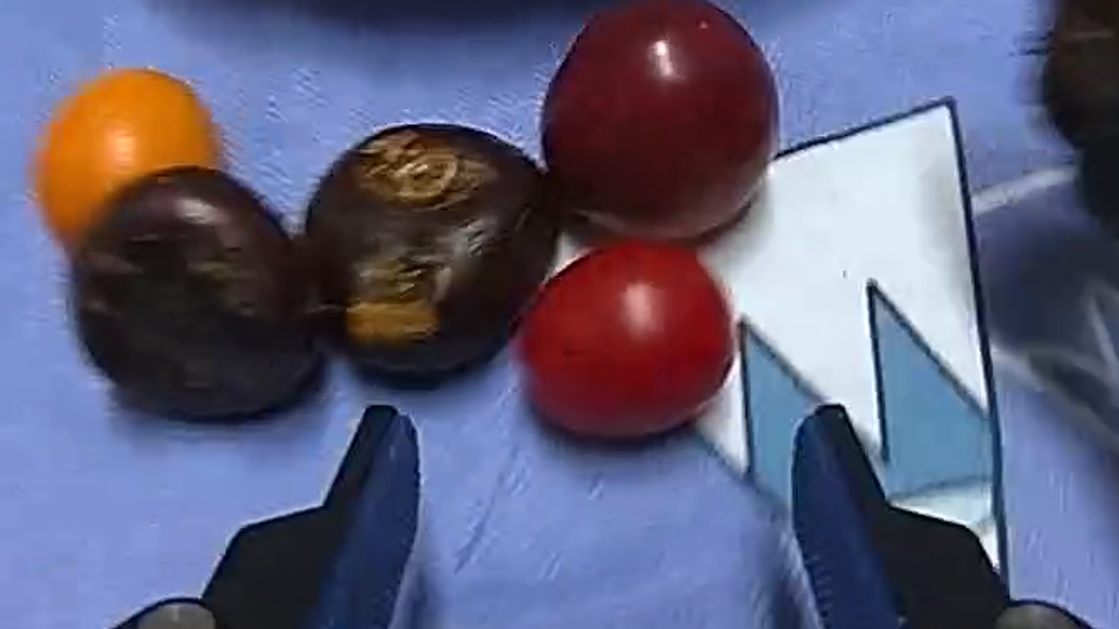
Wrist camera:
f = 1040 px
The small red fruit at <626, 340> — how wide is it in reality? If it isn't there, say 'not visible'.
3.1 cm
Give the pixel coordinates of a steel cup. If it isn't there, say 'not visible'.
not visible
